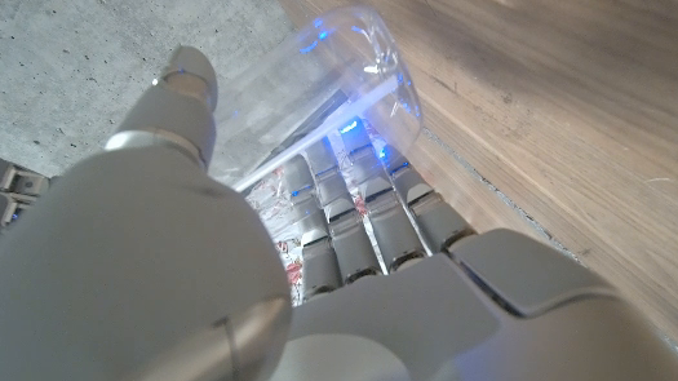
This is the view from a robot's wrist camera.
Find the distance between the point at (403, 32) and the camera. Use meters.
Roughly 0.254 m
Find the distance between the point at (78, 93) and the camera. Use meters.
Roughly 0.658 m
Find the distance between the point at (500, 115) and the camera. Use meters.
Roughly 0.206 m
